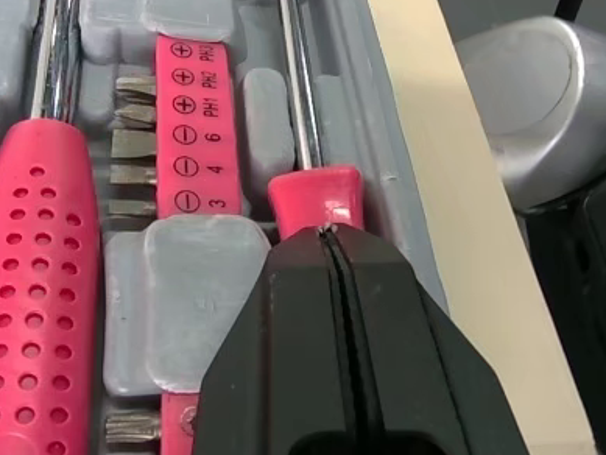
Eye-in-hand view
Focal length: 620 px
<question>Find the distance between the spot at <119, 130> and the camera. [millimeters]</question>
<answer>about 117 millimeters</answer>
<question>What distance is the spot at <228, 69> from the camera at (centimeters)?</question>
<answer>about 12.5 centimeters</answer>
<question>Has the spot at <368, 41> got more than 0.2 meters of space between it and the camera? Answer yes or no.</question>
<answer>no</answer>
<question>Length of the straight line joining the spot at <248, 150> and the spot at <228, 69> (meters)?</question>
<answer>about 0.019 meters</answer>
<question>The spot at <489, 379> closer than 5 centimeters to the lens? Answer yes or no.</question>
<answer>no</answer>
